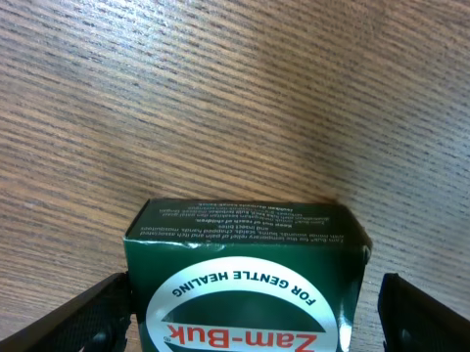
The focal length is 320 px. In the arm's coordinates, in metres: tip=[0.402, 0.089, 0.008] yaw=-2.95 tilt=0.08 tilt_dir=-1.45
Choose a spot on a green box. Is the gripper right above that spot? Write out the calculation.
Green box: at (248, 267)
Going straight down, the gripper lands at: (254, 289)
Offset right in the picture ~ -0.002 m
Offset up in the picture ~ 0.015 m
Picture right, in the arm's axes = (cos(yaw), sin(yaw)) = (cos(-2.95), sin(-2.95)) = (-0.982, -0.190)
Picture up, in the arm's axes = (-sin(yaw), cos(yaw)) = (0.190, -0.982)
Move = offset right * picture right + offset up * picture up = -0.002 * (-0.982, -0.190) + 0.015 * (0.190, -0.982) = (0.005, -0.014) m
New position = tip + move = (0.402, 0.089) + (0.005, -0.014) = (0.407, 0.075) m
Distance to move = sqrt(0.005**2 + (-0.014)**2) = 0.015 m
Lined up (within 0.02 m)? 0.015 < 0.02, so yes
